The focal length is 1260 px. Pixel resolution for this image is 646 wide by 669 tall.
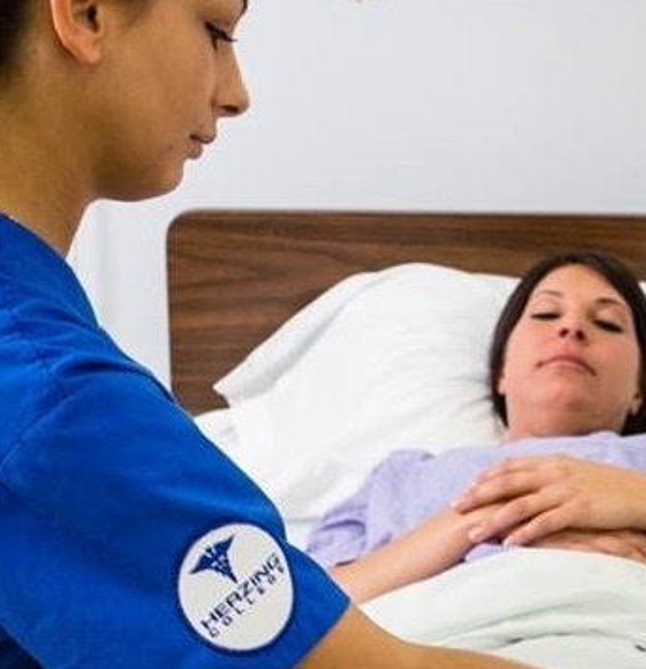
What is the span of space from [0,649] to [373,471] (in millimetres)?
1092

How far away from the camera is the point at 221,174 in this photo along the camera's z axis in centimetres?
238

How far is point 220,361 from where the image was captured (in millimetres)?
2315

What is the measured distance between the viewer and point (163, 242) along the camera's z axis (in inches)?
94.9

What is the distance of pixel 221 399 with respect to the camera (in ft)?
7.64

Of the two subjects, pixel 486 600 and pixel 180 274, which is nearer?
pixel 486 600

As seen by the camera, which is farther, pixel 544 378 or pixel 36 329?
pixel 544 378

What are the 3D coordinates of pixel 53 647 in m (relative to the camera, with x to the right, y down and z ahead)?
(-0.14, 0.16, 0.65)

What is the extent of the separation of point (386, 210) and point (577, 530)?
39.9 inches

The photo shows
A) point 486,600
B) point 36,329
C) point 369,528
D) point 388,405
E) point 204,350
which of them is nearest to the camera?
point 36,329

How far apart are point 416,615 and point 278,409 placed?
0.83m

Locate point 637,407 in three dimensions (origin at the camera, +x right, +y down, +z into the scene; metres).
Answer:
(0.46, 0.11, 1.84)

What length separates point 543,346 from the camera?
1.77m

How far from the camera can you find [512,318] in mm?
1894

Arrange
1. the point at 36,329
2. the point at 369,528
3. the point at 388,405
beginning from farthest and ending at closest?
the point at 388,405 → the point at 369,528 → the point at 36,329

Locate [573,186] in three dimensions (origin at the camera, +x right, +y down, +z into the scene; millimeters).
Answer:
(463, -274, 2341)

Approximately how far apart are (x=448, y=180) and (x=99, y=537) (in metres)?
1.78

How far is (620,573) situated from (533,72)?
121 cm

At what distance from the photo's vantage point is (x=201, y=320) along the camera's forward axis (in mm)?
2297

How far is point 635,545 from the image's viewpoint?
1412 mm

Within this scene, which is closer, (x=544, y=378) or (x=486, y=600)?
(x=486, y=600)

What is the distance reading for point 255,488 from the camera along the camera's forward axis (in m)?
0.71

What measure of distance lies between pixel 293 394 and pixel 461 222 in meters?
0.44
